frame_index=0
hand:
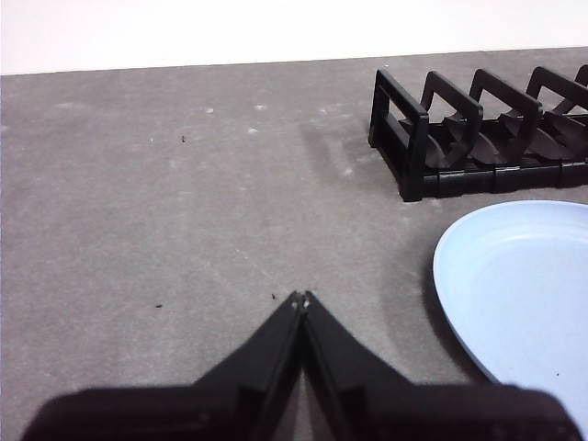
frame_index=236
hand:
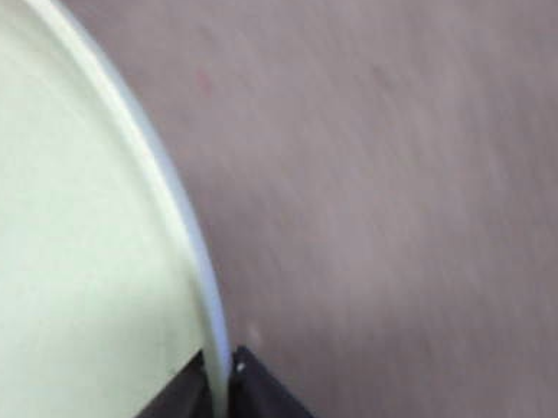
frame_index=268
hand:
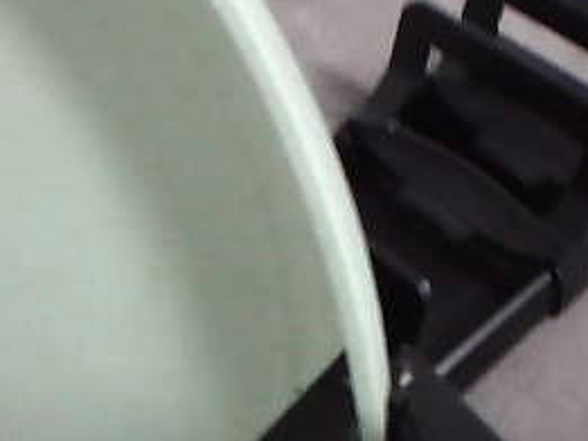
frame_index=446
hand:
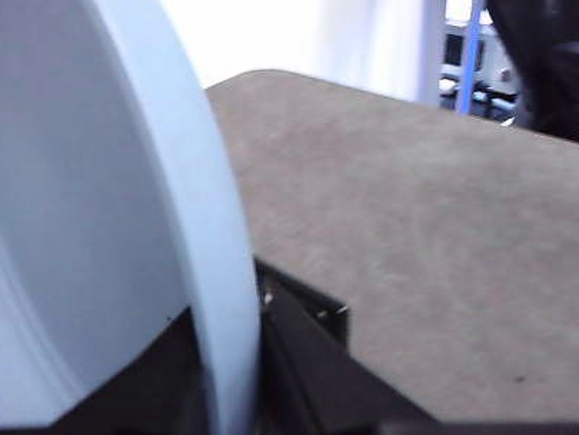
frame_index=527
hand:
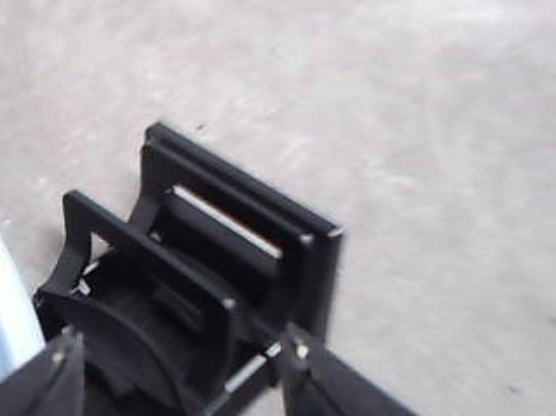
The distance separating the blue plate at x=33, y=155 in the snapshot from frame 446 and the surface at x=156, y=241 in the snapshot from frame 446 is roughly 5.6 cm.
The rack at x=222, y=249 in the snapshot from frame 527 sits 38.3 cm from the camera.
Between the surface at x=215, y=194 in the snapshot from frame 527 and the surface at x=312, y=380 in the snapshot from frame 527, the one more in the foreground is the surface at x=312, y=380 in the snapshot from frame 527.
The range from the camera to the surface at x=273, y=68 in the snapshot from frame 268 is 10.5 cm.
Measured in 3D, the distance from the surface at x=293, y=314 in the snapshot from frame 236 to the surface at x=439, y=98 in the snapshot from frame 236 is 13.7 cm.
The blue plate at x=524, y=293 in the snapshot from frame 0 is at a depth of 26.8 cm.
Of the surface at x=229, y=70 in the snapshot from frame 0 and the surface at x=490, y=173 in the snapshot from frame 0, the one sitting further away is the surface at x=229, y=70 in the snapshot from frame 0.
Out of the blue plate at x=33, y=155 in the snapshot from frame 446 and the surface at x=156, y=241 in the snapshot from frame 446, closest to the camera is the surface at x=156, y=241 in the snapshot from frame 446.
